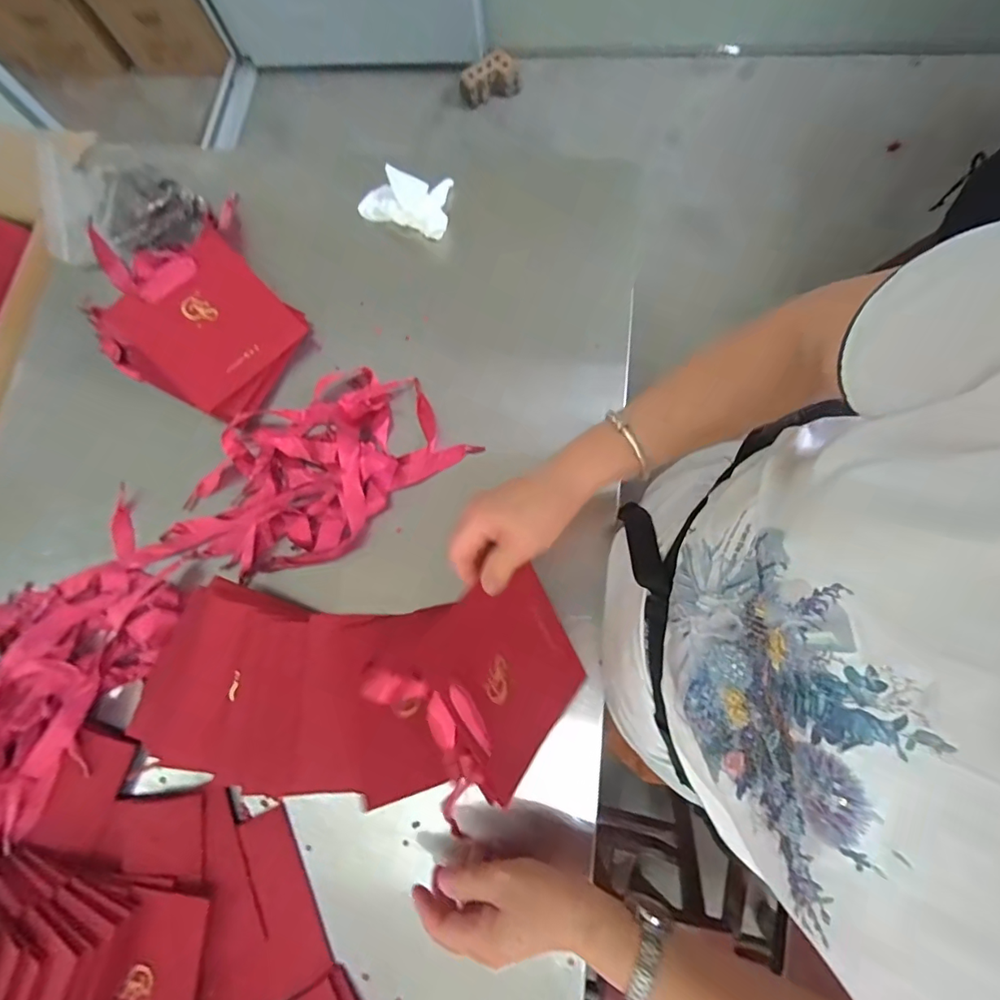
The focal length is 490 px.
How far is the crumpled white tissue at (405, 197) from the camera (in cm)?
57.7
